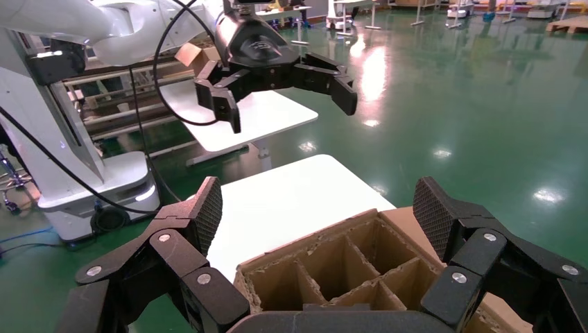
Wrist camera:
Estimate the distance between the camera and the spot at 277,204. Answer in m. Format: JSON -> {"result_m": 1.00}
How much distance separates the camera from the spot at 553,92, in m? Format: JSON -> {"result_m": 3.21}
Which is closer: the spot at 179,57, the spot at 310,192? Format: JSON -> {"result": "spot at 310,192"}
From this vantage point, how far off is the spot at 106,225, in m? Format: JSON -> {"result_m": 1.81}
